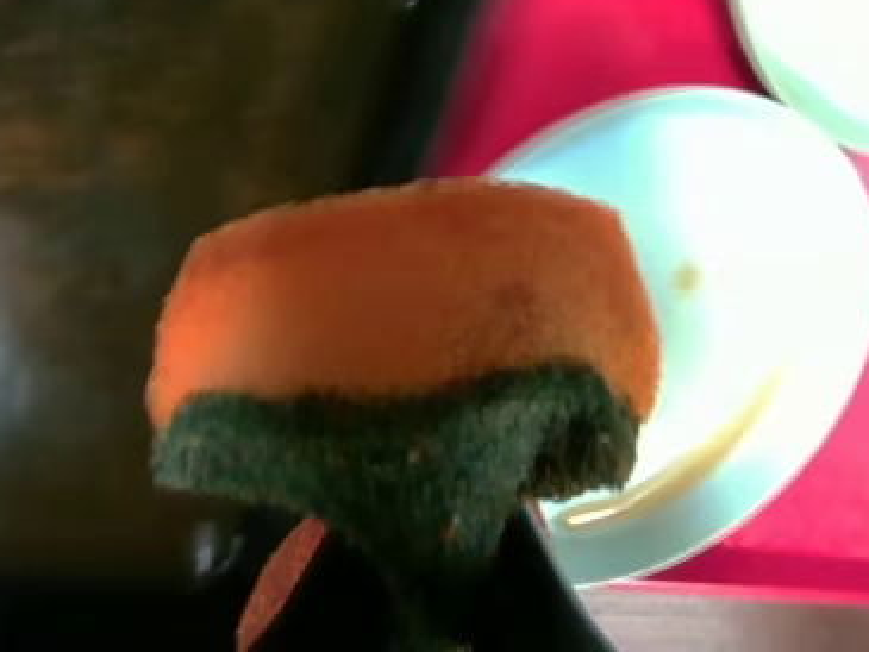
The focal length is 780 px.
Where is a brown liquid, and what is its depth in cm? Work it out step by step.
Pixel: (672, 477)
Edge pixels: (588, 527), (768, 403)
Apparent span = √((768 - 588)² + (527 - 403)²) = 219 px
Actual span ≈ 8.5 cm
Depth = focal length · actual span / apparent span = 780 · 8.5 / 219 = 30.3 cm
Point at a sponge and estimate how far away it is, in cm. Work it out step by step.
Pixel: (403, 381)
Edge pixels: (316, 517), (516, 184)
Apparent span = √((516 - 316)² + (517 - 184)²) = 388 px
Actual span ≈ 3.6 cm
Depth = focal length · actual span / apparent span = 780 · 3.6 / 388 = 7.2 cm
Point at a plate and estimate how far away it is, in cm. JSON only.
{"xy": [732, 186], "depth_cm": 26.2}
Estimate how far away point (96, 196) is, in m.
0.20
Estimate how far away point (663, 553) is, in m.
0.29
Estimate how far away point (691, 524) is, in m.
0.30
